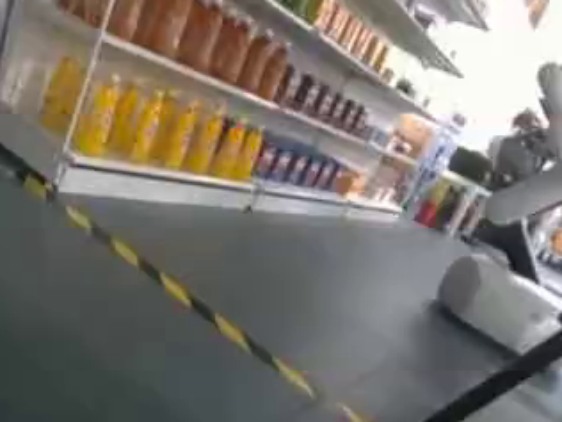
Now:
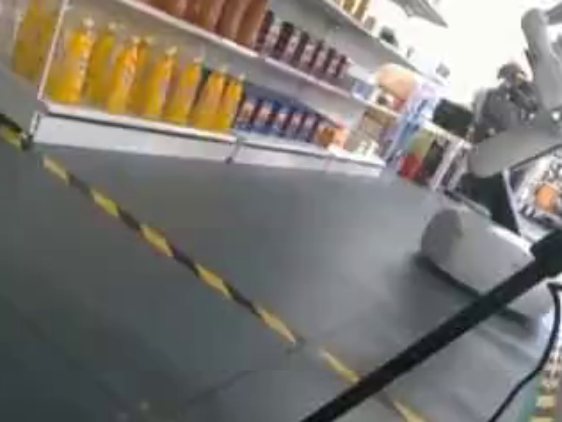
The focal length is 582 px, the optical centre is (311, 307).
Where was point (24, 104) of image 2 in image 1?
[50, 156]
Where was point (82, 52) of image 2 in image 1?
[108, 106]
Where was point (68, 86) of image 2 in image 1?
[94, 138]
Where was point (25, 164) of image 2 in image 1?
[49, 214]
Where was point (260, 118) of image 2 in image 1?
[279, 167]
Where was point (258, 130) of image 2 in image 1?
[277, 179]
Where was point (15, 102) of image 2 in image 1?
[42, 154]
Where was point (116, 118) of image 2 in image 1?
[139, 168]
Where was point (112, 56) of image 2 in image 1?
[137, 109]
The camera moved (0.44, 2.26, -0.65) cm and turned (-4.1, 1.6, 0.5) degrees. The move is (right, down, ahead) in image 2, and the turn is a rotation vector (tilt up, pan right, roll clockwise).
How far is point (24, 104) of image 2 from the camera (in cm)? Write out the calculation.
In image 1: (50, 156)
Lens distortion: small
With the camera's turn undone = (50, 156) rotated by (4.1, -1.6, -0.5) degrees = (23, 111)
Parallax in y = 111 − 104 = 7 px, too small to triangulate
Depth ≈ 147.5 cm
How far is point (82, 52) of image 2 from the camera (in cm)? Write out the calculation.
In image 1: (108, 106)
Lens distortion: small
With the camera's turn undone = (108, 106) rotated by (4.1, -1.6, -0.5) degrees = (82, 58)
Parallax in y = 58 − 52 = 6 px, too small to triangulate
Depth ≈ 152.5 cm
